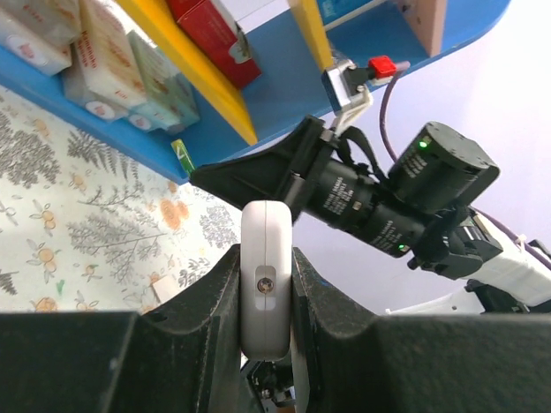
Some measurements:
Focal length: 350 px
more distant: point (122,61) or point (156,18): Point (122,61)
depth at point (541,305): 44.5 cm
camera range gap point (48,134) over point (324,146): 4.2 cm
